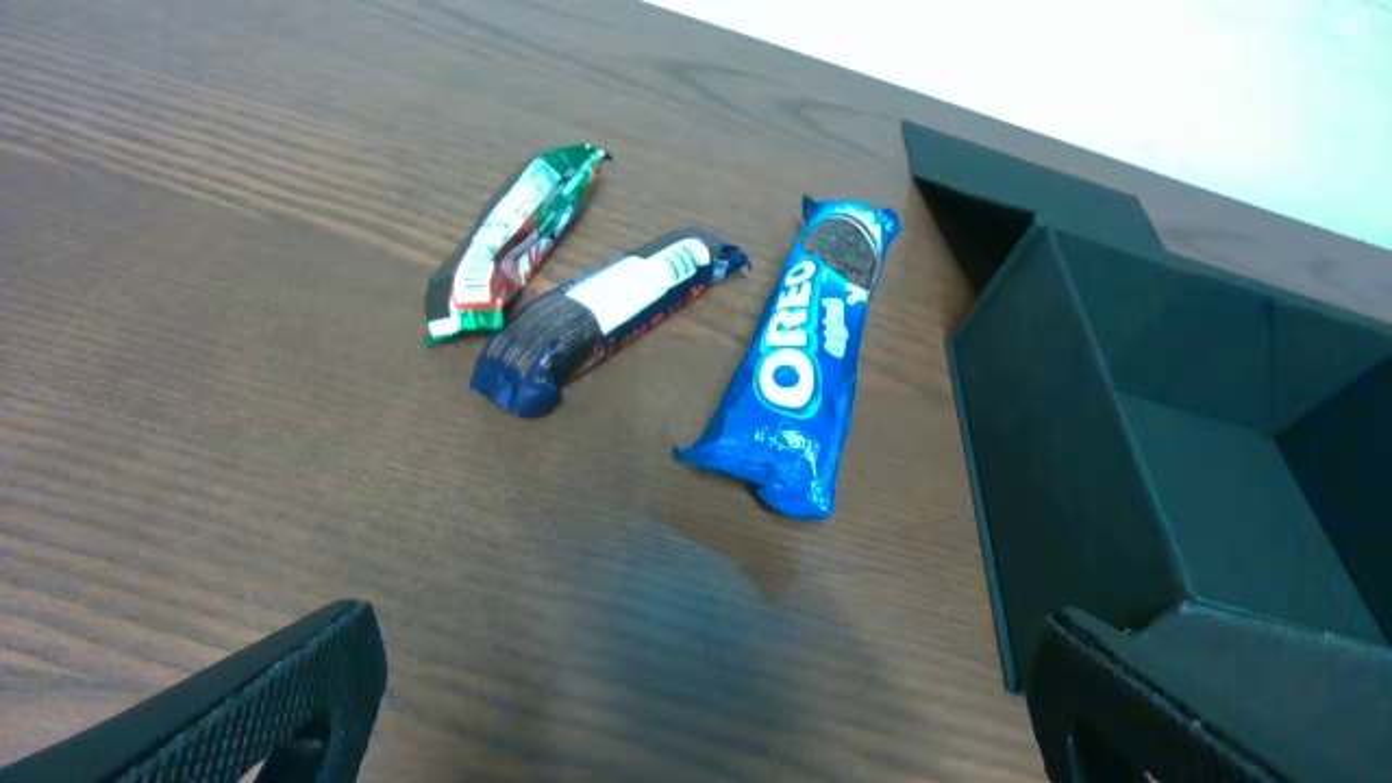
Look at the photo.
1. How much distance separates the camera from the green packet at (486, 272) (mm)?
270 mm.
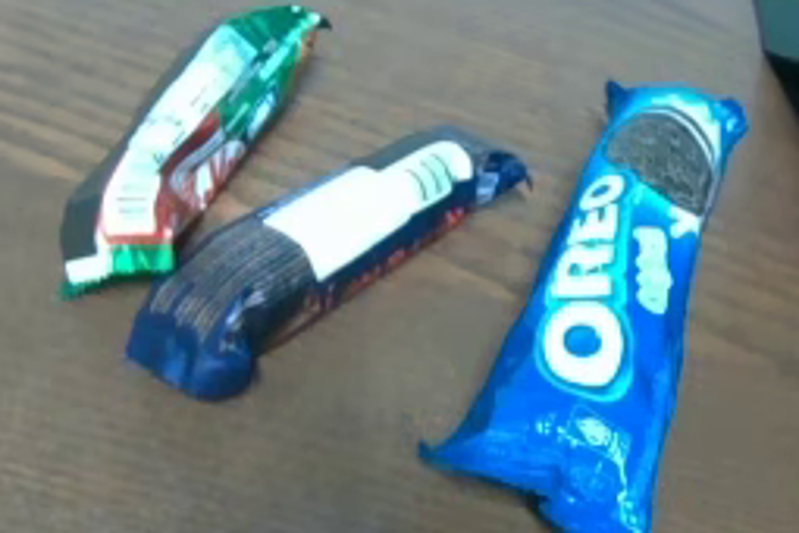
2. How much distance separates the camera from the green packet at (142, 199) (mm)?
266 mm.
